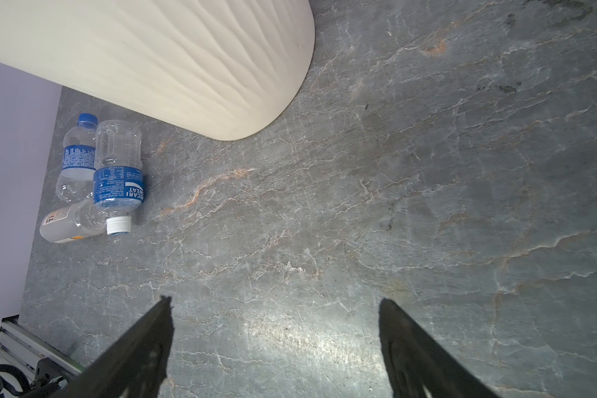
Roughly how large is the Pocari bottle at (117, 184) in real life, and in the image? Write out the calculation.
True size: about 16.2 cm
Opposite edges: (115, 120), (120, 233)
Size in the image = sqrt((120 - 115)^2 + (233 - 120)^2) = 113 px
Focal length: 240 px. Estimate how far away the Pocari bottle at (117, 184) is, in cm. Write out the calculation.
Depth = focal length * true size / size in the image = 240 * 16.2 / 113 = 34.4 cm
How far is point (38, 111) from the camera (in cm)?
59.6
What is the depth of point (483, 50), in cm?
20.9
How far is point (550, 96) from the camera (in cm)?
18.5
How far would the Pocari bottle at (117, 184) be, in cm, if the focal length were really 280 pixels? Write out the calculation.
Depth = focal length * true size / size in the image = 280 * 16.2 / 113 = 40.1 cm
